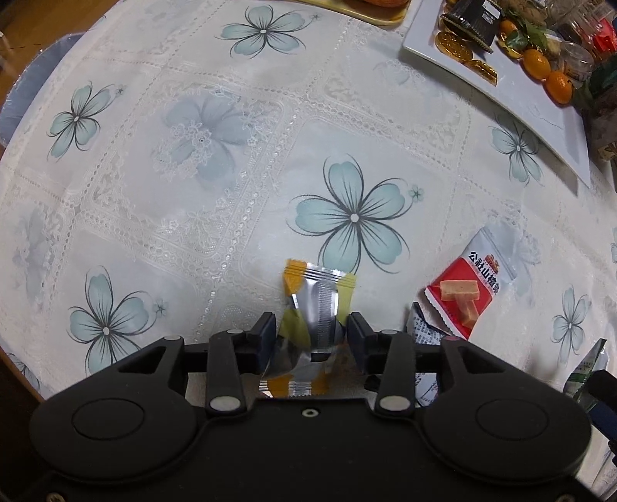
Which sits in front relative to the camera, the spot at 232,74 or the spot at 122,392?
spot at 122,392
Which sits in front relative to the camera, the spot at 309,21 or the spot at 111,354?
spot at 111,354
the depth at the spot at 285,92 (inches)? Digits only.
7.3
